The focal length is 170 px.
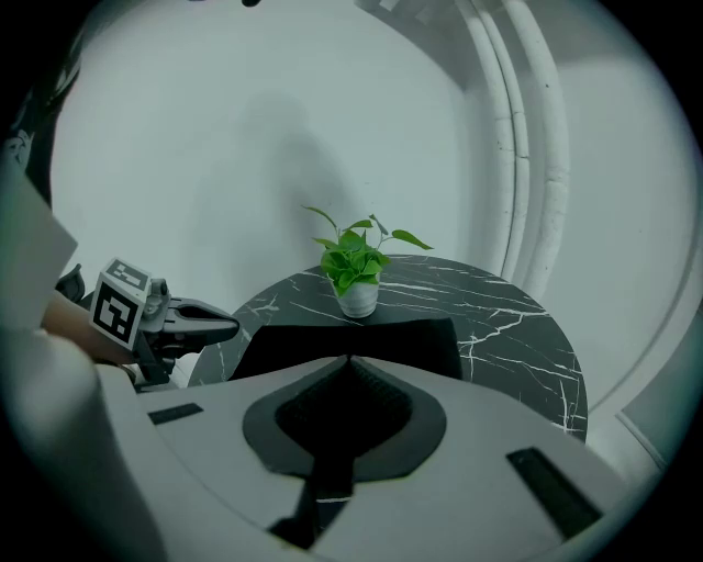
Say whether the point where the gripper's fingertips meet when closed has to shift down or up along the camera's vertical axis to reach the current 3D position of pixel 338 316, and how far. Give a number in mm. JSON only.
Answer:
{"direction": "down", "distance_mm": 33}

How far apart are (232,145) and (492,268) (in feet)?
3.53

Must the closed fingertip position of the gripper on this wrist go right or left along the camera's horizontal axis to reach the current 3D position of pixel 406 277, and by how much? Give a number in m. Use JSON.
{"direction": "right", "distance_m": 0.173}

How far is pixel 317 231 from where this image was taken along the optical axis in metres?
0.61

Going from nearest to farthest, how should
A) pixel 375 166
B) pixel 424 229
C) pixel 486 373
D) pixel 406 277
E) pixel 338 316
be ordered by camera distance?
pixel 486 373 < pixel 338 316 < pixel 406 277 < pixel 375 166 < pixel 424 229

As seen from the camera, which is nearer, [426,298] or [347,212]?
[426,298]

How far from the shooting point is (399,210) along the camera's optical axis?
66.5cm

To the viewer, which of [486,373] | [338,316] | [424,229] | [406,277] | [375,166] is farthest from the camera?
[424,229]

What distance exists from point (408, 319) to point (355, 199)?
48.9cm

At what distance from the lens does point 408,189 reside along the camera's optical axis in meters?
0.64

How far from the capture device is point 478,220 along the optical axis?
2.391ft

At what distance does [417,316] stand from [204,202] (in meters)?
0.74

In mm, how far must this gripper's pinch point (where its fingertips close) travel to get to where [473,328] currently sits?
289

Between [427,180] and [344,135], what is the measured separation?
0.40 m

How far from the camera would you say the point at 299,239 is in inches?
23.56

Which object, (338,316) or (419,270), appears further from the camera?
(419,270)

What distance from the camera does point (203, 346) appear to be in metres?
0.17

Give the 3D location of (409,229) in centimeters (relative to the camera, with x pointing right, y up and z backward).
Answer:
(26.2, 21.8, -71.5)

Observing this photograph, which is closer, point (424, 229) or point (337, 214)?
point (337, 214)

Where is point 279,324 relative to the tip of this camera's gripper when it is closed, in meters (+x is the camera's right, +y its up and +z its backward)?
(-0.159, -0.054, -0.252)

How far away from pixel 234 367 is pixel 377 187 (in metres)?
0.71

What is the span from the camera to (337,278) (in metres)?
0.29

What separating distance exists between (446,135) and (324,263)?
0.85 meters

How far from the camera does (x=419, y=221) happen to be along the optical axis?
709 mm

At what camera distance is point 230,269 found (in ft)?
1.81

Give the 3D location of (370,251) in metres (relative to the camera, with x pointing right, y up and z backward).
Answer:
(0.034, 0.046, -0.286)

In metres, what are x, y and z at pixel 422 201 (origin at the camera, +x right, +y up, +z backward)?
(0.318, 0.345, -0.674)
